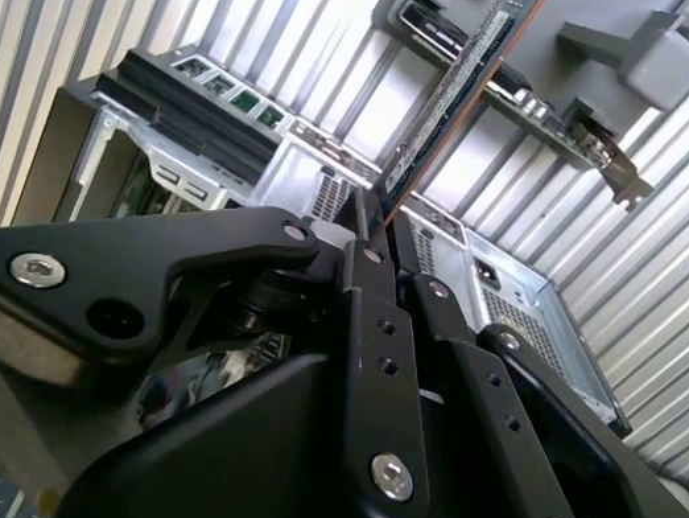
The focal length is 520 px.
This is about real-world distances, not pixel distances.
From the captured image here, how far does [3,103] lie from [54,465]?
45.4cm

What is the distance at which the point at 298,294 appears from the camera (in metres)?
0.105

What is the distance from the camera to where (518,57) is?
36.0cm

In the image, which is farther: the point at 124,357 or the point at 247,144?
the point at 247,144

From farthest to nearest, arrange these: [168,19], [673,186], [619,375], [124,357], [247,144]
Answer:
[619,375], [673,186], [168,19], [247,144], [124,357]

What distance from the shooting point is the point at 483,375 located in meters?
0.091

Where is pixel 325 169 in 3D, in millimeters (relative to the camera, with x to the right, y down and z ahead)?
(-12, -59, 344)

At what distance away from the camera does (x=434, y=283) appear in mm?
125

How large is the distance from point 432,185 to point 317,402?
0.356 meters

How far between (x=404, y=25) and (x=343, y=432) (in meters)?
0.283

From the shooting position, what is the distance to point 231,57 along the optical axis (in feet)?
1.254

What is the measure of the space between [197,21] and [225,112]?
147 millimetres

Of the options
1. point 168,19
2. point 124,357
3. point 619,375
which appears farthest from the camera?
point 619,375

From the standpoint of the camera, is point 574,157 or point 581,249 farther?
point 581,249

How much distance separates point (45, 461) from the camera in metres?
0.063

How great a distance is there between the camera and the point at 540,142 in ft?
1.300

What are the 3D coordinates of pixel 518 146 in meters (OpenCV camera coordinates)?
(0.134, -0.087, 0.398)

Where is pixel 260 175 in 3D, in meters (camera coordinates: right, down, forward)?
(-0.043, -0.043, 0.268)

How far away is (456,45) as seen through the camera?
295 mm

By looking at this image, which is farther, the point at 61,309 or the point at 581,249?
the point at 581,249

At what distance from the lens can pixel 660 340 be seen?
0.472m

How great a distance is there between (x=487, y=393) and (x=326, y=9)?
0.341 m

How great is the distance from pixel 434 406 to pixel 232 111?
22.4cm
